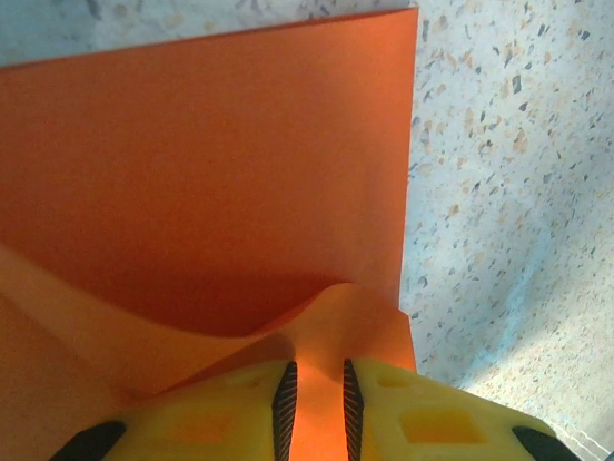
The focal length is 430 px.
[INFO] camera range to the paper at (189, 162): 0.061m
[INFO] the spot at pixel (151, 354) camera distance: 0.071m
[INFO] closer: the spot at pixel (169, 412) or the spot at pixel (544, 392): the spot at pixel (169, 412)
[INFO] measured depth of the spot at pixel (459, 257): 0.116m
[INFO] measured depth of the spot at pixel (247, 362): 0.085m
[INFO] farther from viewpoint the spot at pixel (564, 372) vs the spot at pixel (291, 28): the spot at pixel (564, 372)
